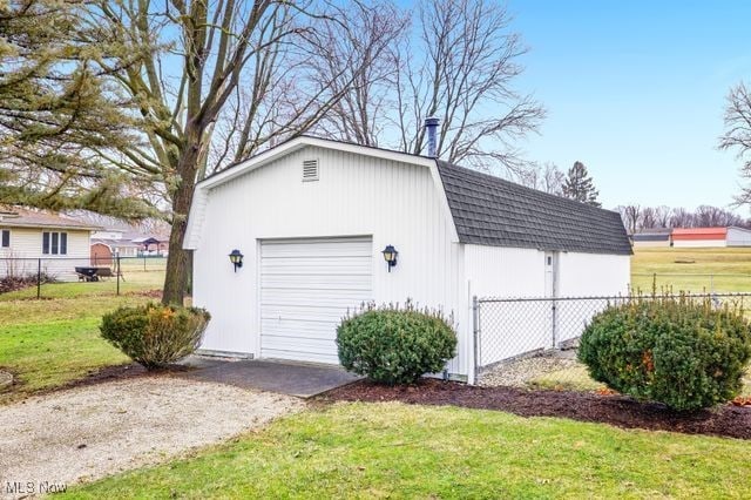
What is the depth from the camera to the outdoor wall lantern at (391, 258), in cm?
806.2
